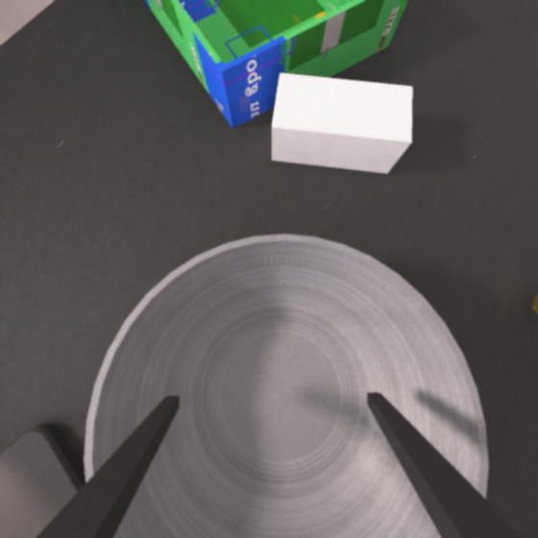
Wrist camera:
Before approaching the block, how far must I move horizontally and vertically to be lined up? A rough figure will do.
4 centimeters right, 13 centimeters up.

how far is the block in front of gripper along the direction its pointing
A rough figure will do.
Approx. 6 centimeters.

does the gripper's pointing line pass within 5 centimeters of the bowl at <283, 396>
Yes.

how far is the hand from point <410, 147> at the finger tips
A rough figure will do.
Approx. 18 centimeters.

